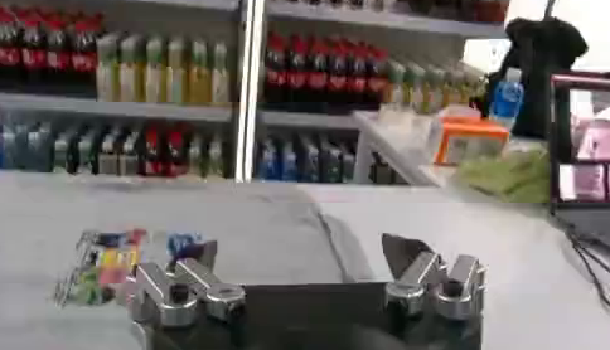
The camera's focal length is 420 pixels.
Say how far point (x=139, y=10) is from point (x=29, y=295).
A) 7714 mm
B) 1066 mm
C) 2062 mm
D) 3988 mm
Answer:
B)
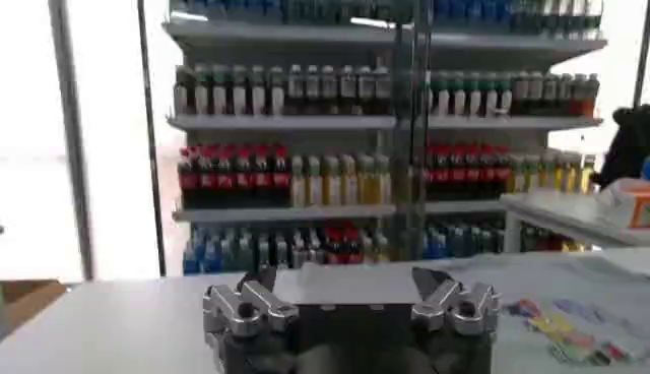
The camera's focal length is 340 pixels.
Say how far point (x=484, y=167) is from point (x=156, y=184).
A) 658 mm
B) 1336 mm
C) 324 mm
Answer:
B)
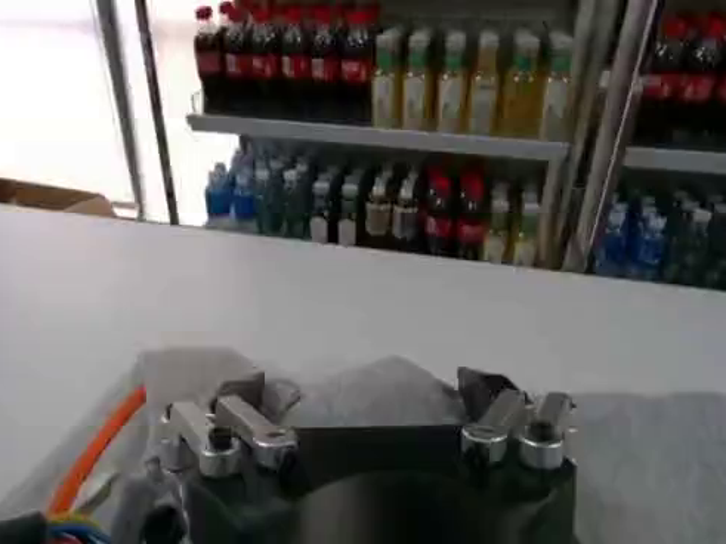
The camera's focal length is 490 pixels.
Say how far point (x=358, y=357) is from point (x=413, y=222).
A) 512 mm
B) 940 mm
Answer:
B)
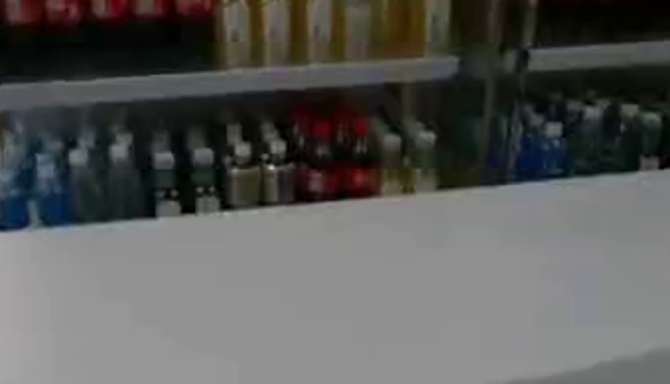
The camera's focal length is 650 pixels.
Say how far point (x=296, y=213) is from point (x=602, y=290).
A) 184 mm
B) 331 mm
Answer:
A)
